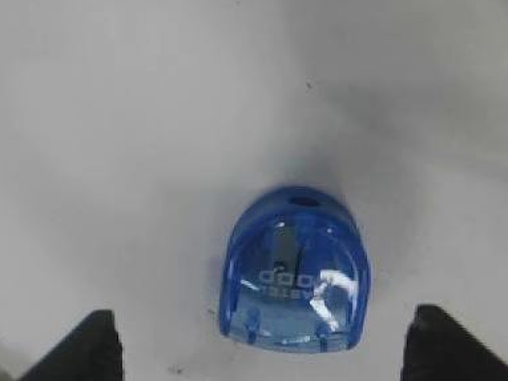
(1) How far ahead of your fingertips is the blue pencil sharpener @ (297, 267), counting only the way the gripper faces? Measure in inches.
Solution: Roughly 1.4 inches.
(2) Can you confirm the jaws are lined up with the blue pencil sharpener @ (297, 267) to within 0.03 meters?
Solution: Yes.
